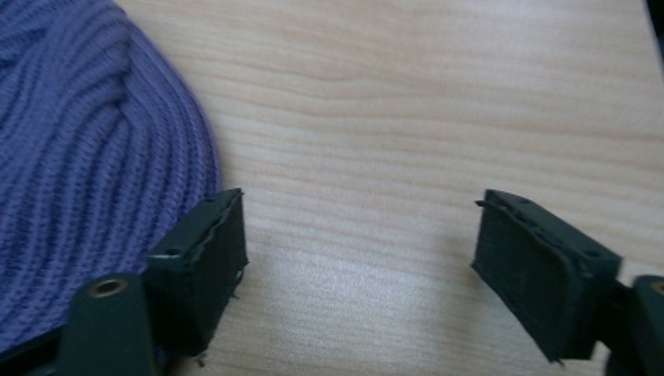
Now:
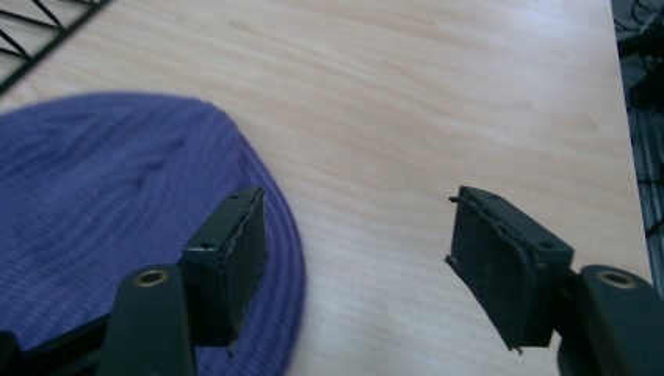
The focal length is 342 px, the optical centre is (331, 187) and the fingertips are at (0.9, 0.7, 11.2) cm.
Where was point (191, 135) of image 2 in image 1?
[55, 22]
